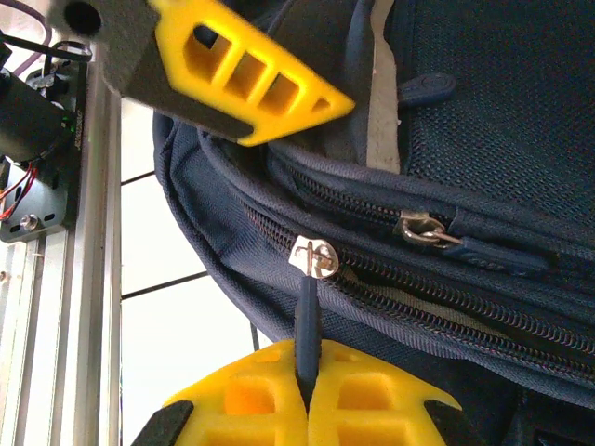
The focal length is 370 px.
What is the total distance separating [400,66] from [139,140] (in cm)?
25.7

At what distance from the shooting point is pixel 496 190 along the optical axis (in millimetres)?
106

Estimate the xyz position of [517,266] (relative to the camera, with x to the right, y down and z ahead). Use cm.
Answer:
(6.3, 1.1, 10.4)

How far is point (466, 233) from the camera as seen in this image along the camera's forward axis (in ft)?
0.342

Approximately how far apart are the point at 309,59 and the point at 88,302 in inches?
9.83

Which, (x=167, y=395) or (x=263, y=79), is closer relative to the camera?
(x=263, y=79)

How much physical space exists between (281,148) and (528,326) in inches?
3.49

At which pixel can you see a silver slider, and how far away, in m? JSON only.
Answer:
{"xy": [313, 255], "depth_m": 0.097}

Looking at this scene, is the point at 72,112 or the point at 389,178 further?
the point at 72,112

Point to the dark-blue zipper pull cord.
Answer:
(307,317)

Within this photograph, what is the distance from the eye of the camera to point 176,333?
249mm

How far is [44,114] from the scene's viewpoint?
316 millimetres

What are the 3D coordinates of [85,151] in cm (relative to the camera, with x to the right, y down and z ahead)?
(-19.3, -6.9, 33.4)

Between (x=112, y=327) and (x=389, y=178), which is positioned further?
(x=112, y=327)

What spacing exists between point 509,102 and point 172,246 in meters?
0.231

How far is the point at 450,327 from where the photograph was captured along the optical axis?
102mm

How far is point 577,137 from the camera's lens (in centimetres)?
11.9

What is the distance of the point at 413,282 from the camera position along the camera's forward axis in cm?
10.5

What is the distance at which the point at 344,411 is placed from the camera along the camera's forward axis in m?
0.061
